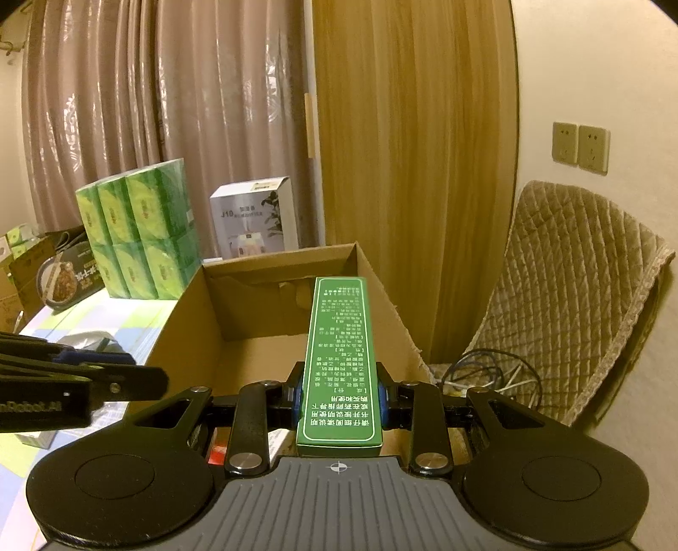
Looking at this photo, what's the depth of the green box at <341, 360>? Use a full sentence.
The scene depth at the green box at <341, 360> is 4.7 inches.

How far off is the point at <601, 209> from whoever took this picture? Use a full sentence.
The point at <601, 209> lies at roughly 15.4 inches from the camera.

Which is closer to where the photo was taken from, the point at <232, 119> or the point at <142, 315>? Use a full sentence.
Between the point at <232, 119> and the point at <142, 315>, the one that comes first in depth is the point at <142, 315>.

Can you tell how far the point at <140, 392> is from the camera? Use a full sentence.
The distance from the camera to the point at <140, 392> is 5.0 inches.

Which one is more distant from the lens: the point at <410, 283> or the point at <271, 99>? Use a full sentence.
Between the point at <271, 99> and the point at <410, 283>, the one that lies farther from the camera is the point at <271, 99>.

Tell me how far into the scene the point at <479, 312> sits, measured from the camera. Use a full sentence.
The camera sees the point at <479, 312> at a depth of 35.5 inches.

How far is the point at <142, 315> away from the point at <601, 209>? Use a full sentence.
The straight-line distance between the point at <142, 315> and the point at <601, 209> is 33.8 inches.

Estimate the true distance between the point at <271, 99> and the green box at <341, 360>. Use a full sentence.
The distance of the point at <271, 99> from the green box at <341, 360> is about 57.0 inches.

